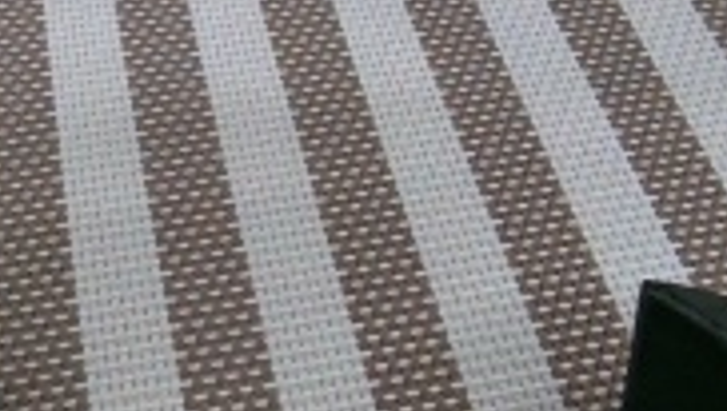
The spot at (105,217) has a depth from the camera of 0.11 metres.
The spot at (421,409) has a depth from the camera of 0.11 metres.
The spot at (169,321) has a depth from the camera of 0.11 metres.
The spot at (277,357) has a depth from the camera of 0.11 metres.
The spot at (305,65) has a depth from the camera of 0.13 metres.
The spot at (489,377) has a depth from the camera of 0.11 metres.
